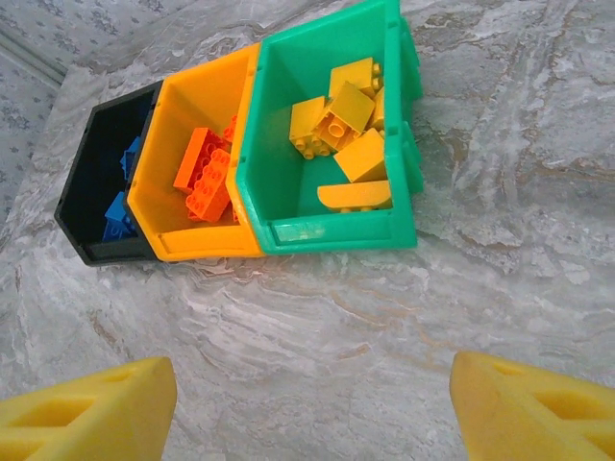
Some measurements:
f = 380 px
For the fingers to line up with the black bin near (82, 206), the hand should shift 24.8 cm left.
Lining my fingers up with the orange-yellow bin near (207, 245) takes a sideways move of 8.8 cm left.
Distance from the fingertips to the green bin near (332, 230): 17.5 cm.
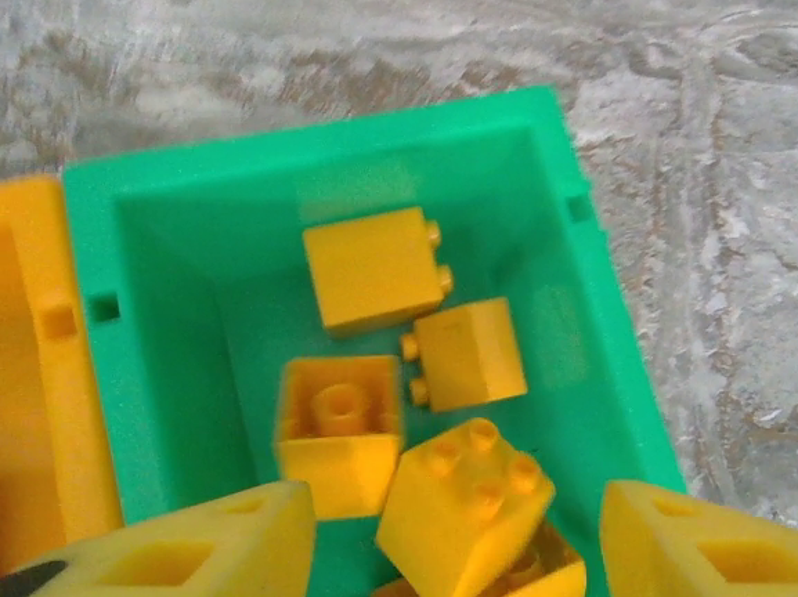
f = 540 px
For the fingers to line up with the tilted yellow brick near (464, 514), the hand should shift 0.2 cm right.
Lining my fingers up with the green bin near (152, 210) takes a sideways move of 7.3 cm left.
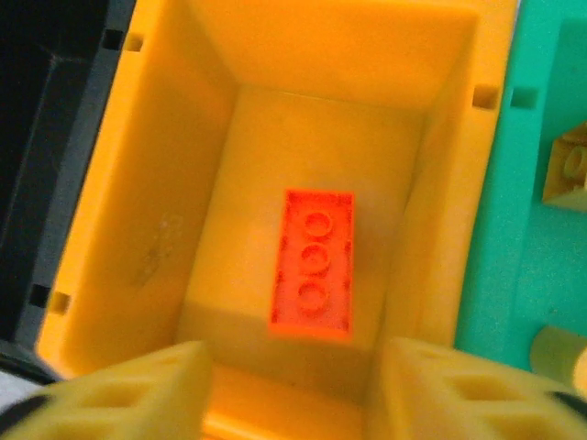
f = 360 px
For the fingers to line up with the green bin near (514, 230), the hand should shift 5.7 cm right.
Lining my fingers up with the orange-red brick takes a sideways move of 0.6 cm right.
